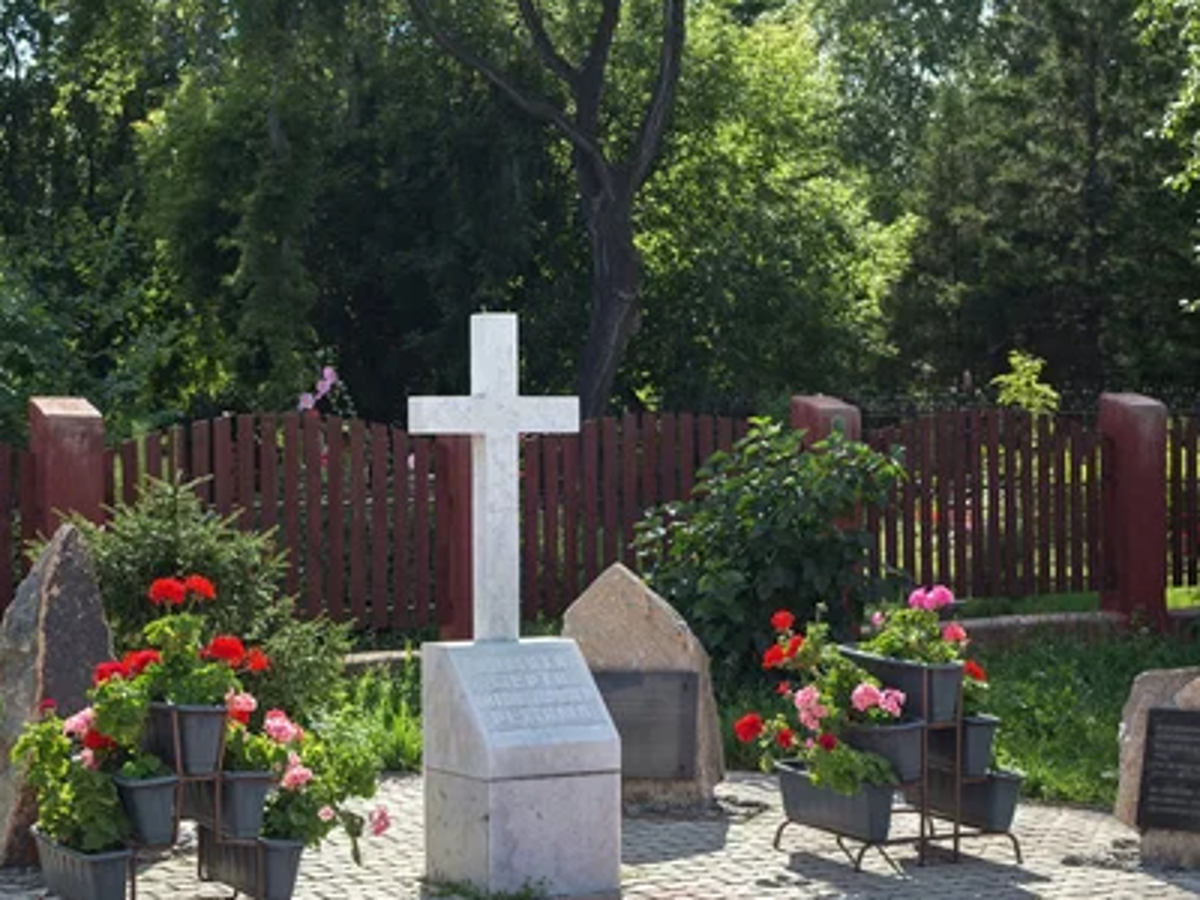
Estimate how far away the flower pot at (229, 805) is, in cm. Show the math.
Edges: (181, 789), (274, 789)
Actual size ≈ 35.3 cm
Size in the image = 274 − 181 = 93 px
Focal length ≈ 2400 px
Distance = focal length × actual size ÷ size in the image = 2400 × 35.3 ÷ 93 = 911.0 cm
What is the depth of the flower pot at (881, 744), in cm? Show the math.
Edges: (846, 741), (922, 741)
Actual size ≈ 32.8 cm
Size in the image = 922 − 846 = 76 px
Distance = focal length × actual size ÷ size in the image = 2400 × 32.8 ÷ 76 = 1035.8 cm
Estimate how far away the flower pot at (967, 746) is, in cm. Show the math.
Edges: (926, 742), (995, 742)
Actual size ≈ 29.9 cm
Size in the image = 995 − 926 = 69 px
Distance = focal length × actual size ÷ size in the image = 2400 × 29.9 ÷ 69 = 1040.0 cm
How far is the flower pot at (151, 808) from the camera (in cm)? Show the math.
Edges: (148, 777), (148, 851)
Actual size ≈ 27.5 cm
Size in the image = 851 − 777 = 74 px
Distance = focal length × actual size ÷ size in the image = 2400 × 27.5 ÷ 74 = 891.9 cm
